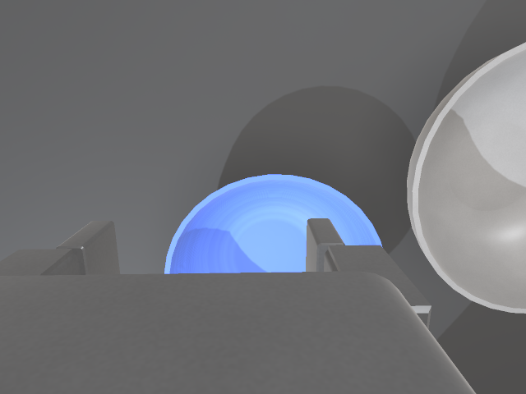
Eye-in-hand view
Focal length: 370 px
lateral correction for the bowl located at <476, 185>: right
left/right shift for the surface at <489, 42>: right: 16 centimeters
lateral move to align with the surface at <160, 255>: left: 5 centimeters
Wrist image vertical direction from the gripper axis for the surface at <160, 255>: down
